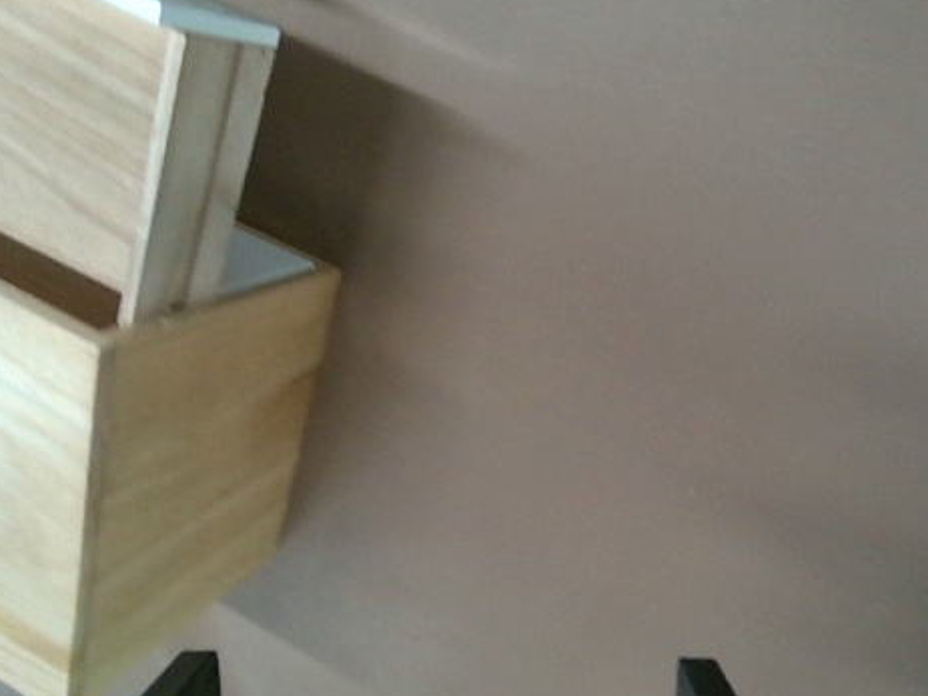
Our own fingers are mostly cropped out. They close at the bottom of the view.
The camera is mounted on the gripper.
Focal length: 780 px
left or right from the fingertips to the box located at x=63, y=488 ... left
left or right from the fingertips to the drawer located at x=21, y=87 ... left
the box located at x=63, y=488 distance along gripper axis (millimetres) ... 229
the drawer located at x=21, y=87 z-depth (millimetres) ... 397
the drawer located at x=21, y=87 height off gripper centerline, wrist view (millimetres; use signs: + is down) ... -188
